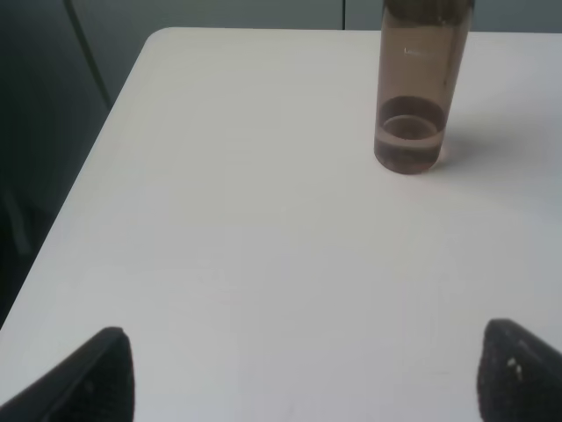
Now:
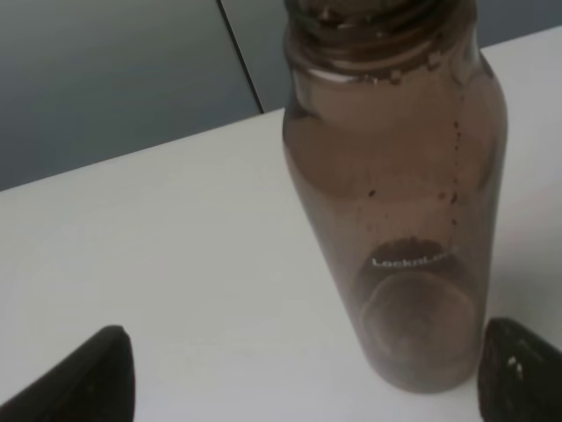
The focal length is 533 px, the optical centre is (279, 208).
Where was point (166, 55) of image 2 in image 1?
out of view
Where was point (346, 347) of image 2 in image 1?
[363, 149]
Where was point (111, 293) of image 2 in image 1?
[236, 95]
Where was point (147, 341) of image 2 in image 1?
[253, 121]
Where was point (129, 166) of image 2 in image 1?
[258, 37]
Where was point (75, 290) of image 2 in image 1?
[214, 88]
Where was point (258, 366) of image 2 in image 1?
[313, 145]
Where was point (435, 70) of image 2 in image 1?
out of view
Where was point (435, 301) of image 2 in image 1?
[421, 94]
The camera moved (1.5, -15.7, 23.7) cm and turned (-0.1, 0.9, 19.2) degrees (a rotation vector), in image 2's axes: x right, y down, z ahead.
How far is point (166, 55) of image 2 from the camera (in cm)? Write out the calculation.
Same point in image 1: out of view, so can't triangulate
Depth by eye ≈ 48.4 cm
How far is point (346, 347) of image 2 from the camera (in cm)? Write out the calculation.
Same point in image 1: (363, 149)
Lens distortion: small
With the camera's turn undone = (363, 149) rotated by (0.1, -0.9, -19.2) degrees = (330, 125)
Shift in y = 125 − 347 = -222 px
Pixels from centre = 125 − 208 = -83 px
Depth = (focal length × move down − pixels from centre × move ahead) ÷ shift = (533 × (-15.7) − (-83) × 23.7) ÷ (-222) = (-8368.1 − (-1967.1)) ÷ (-222) = -6401 ÷ (-222) = 28.8 cm
